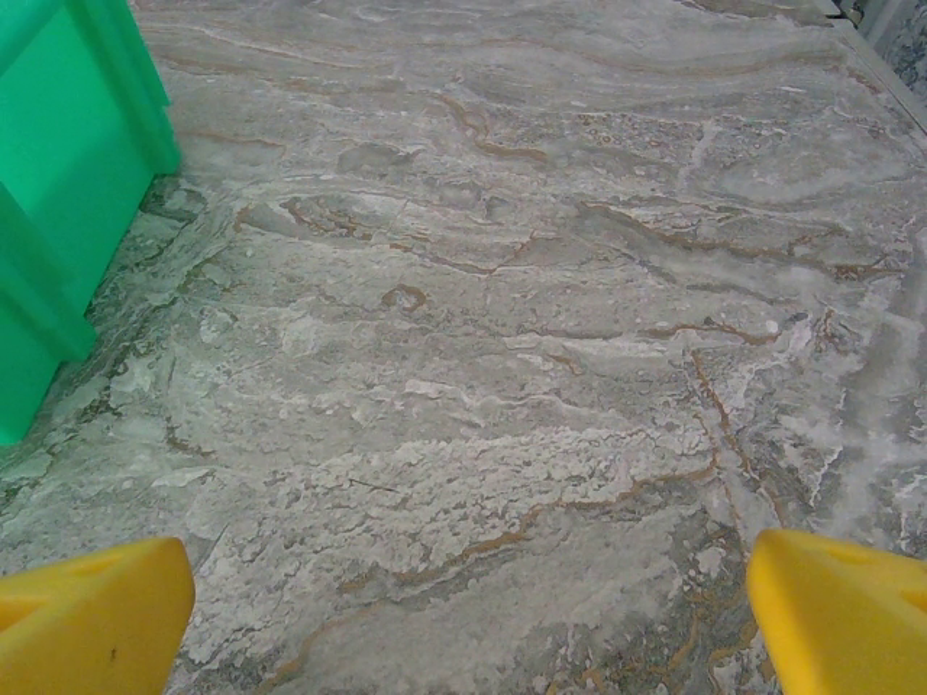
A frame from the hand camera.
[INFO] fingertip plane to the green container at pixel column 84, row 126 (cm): 12
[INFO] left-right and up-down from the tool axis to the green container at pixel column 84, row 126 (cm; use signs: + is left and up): 12, 6
